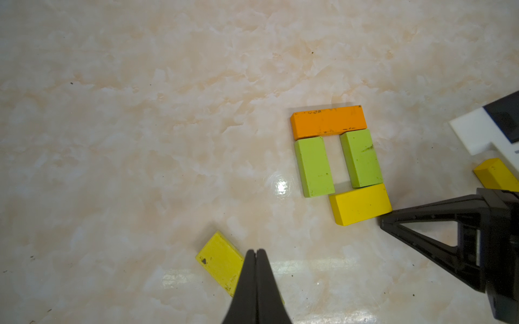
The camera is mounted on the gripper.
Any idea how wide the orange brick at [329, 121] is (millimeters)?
30 mm
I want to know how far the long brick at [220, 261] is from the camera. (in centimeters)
16.8 cm
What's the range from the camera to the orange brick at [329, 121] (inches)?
8.3 in
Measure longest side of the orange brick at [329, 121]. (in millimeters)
89 mm
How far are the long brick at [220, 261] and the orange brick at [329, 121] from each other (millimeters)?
179 mm
